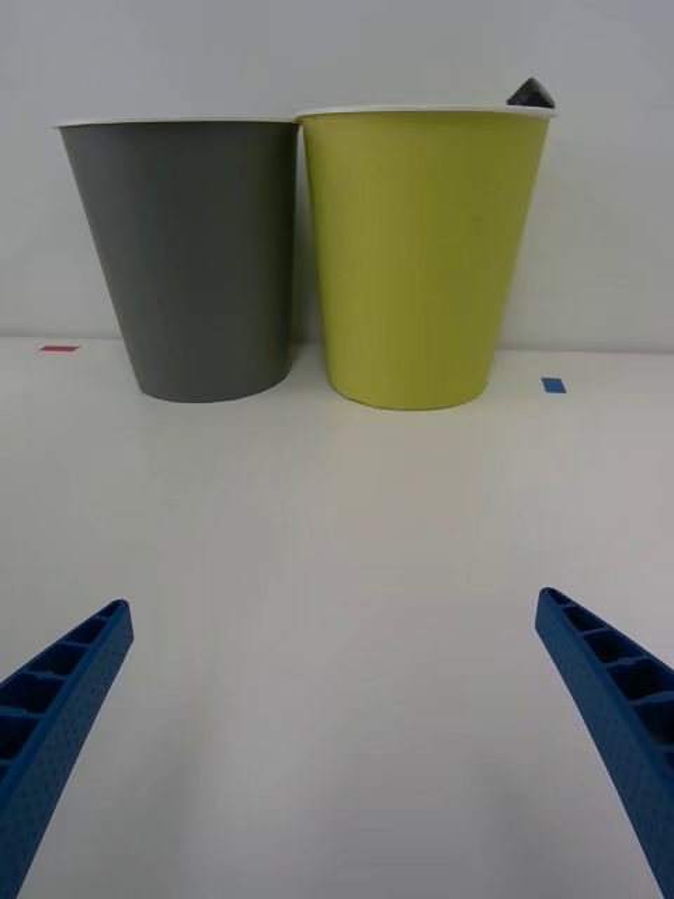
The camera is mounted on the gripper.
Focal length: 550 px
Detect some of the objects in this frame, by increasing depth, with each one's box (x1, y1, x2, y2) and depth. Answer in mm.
yellow-green paper cup: [298, 107, 555, 409]; 399 mm
black plastic object: [507, 77, 556, 108]; 415 mm
black plastic object: [60, 121, 299, 402]; 426 mm
blue tape piece: [542, 376, 566, 393]; 538 mm

